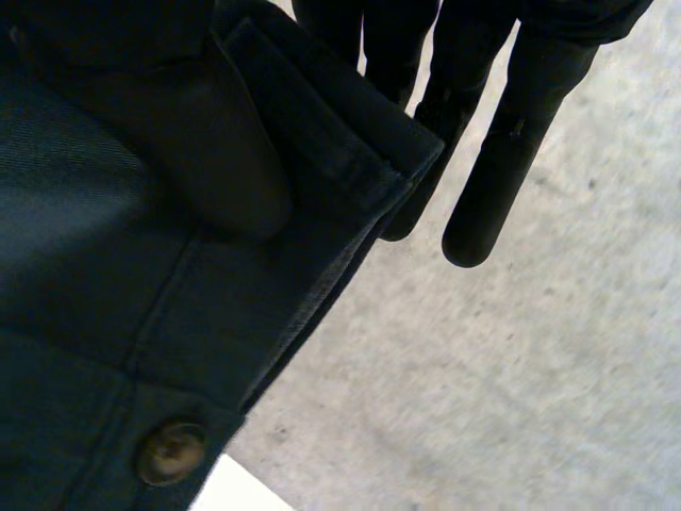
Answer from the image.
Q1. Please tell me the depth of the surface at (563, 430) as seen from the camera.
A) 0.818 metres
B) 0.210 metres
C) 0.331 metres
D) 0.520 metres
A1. D)

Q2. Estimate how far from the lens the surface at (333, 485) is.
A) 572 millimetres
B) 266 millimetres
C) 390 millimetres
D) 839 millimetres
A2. A)

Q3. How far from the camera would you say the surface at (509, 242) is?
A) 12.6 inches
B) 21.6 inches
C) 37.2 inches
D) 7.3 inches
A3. B)

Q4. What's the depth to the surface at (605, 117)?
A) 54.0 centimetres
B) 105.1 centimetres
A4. A)

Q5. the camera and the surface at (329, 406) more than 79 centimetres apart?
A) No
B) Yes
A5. A)

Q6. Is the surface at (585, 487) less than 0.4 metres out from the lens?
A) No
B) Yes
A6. A)

